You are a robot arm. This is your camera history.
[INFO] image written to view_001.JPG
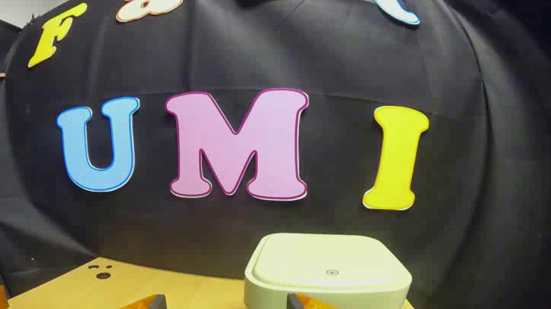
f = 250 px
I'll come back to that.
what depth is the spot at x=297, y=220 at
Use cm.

The depth of the spot at x=297, y=220 is 61.4 centimeters.

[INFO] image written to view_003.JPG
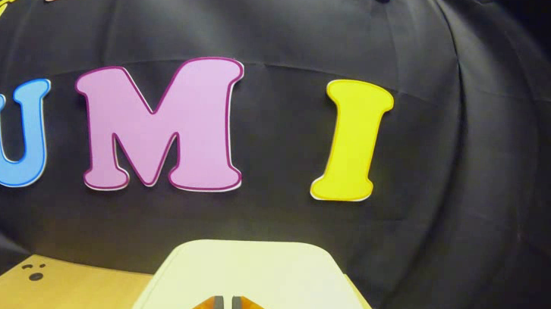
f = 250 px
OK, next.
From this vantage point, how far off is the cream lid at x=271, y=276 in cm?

From the viewpoint of this photo, the cream lid at x=271, y=276 is 22.1 centimeters away.

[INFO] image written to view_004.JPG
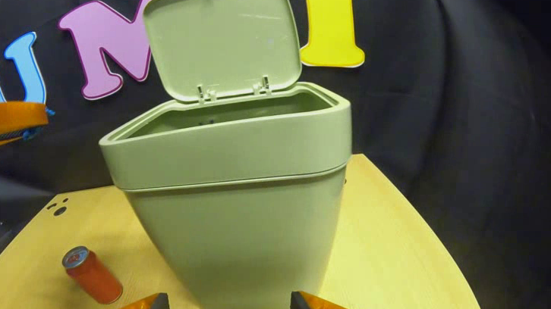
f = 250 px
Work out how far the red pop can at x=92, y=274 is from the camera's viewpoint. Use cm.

Along the camera's viewing axis, the red pop can at x=92, y=274 is 23.9 centimeters out.

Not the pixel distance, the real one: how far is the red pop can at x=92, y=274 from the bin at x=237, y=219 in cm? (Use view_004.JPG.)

The distance from the red pop can at x=92, y=274 to the bin at x=237, y=219 is 27.9 centimeters.

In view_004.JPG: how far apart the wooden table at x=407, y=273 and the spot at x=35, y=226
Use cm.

The wooden table at x=407, y=273 and the spot at x=35, y=226 sit about 101.9 centimeters from each other.

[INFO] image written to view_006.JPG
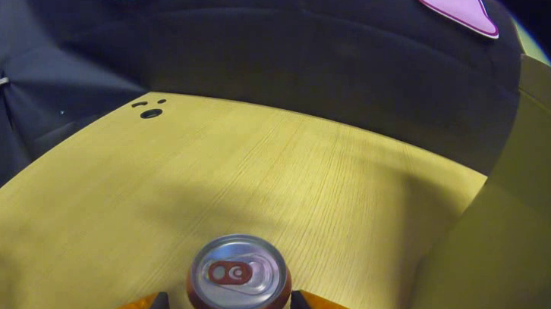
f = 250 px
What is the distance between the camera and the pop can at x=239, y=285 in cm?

Measured from the camera, the pop can at x=239, y=285 is 10.4 centimeters away.

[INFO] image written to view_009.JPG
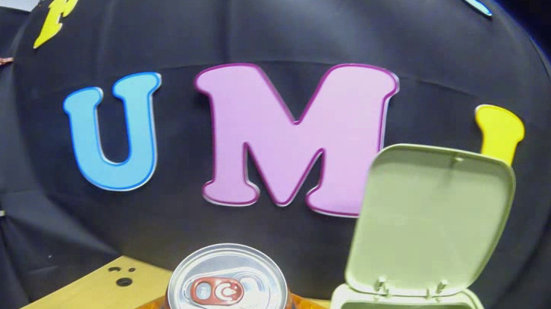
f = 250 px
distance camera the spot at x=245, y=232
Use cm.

The spot at x=245, y=232 appears at a camera distance of 49.5 centimeters.

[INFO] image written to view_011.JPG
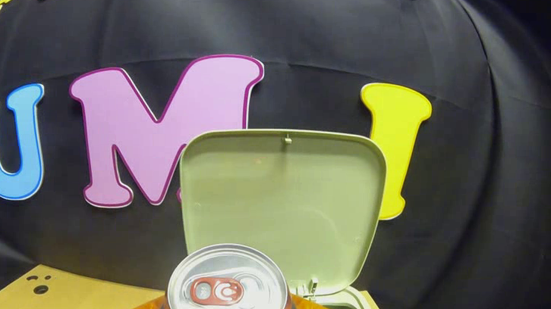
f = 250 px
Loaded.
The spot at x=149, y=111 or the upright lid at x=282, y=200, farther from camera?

Given the spot at x=149, y=111 and the upright lid at x=282, y=200, the farther one from the lens is the spot at x=149, y=111.

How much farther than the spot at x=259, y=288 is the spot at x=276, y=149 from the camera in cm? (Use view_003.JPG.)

Relative to the spot at x=259, y=288, the spot at x=276, y=149 is further back by 29.3 centimeters.

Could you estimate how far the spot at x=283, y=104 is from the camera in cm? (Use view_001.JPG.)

Relative to the camera, the spot at x=283, y=104 sits at a depth of 57.5 centimeters.

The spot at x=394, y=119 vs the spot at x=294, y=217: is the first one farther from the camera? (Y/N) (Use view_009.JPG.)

N.

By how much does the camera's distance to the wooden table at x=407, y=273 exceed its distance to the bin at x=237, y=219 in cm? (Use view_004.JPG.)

The front-to-back separation from the bin at x=237, y=219 back to the wooden table at x=407, y=273 is 12.5 centimeters.

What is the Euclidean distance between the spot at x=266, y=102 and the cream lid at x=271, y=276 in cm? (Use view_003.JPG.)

The 3D distance between the spot at x=266, y=102 and the cream lid at x=271, y=276 comes to 35.2 centimeters.

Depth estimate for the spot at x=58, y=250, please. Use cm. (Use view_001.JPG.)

Measured from the camera, the spot at x=58, y=250 is 57.6 centimeters away.

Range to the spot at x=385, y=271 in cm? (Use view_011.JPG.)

From where the picture was taken, the spot at x=385, y=271 is about 50.2 centimeters away.

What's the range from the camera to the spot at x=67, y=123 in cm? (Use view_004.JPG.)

The spot at x=67, y=123 is at a depth of 47.3 centimeters.

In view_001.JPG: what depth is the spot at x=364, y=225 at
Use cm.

The camera sees the spot at x=364, y=225 at a depth of 61.0 centimeters.

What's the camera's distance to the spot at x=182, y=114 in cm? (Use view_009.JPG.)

Along the camera's viewing axis, the spot at x=182, y=114 is 44.5 centimeters out.

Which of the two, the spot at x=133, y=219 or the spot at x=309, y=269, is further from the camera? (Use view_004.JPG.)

Of the spot at x=133, y=219 and the spot at x=309, y=269, the more remote from the camera is the spot at x=133, y=219.

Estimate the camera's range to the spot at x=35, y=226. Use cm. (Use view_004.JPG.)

From the lens, the spot at x=35, y=226 is about 46.6 centimeters away.

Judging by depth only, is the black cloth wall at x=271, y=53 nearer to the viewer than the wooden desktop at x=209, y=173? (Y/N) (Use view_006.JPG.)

N.

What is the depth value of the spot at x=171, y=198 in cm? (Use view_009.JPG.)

The camera depth at the spot at x=171, y=198 is 49.8 centimeters.

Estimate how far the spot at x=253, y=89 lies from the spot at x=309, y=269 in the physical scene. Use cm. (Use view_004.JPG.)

Measured in 3D, the distance from the spot at x=309, y=269 to the spot at x=253, y=89 is 25.6 centimeters.

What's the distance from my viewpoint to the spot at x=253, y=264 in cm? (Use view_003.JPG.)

The distance from the camera to the spot at x=253, y=264 comes out to 24.6 centimeters.

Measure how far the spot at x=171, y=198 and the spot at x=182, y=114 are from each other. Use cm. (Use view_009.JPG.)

Measured point to point, the spot at x=171, y=198 and the spot at x=182, y=114 are 21.4 centimeters apart.

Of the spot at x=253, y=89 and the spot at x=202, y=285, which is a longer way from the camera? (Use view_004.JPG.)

Measured from the camera, the farther of the spot at x=253, y=89 and the spot at x=202, y=285 is the spot at x=253, y=89.

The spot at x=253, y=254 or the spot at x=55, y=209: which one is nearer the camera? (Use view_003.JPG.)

Out of the spot at x=253, y=254 and the spot at x=55, y=209, closest to the camera is the spot at x=253, y=254.

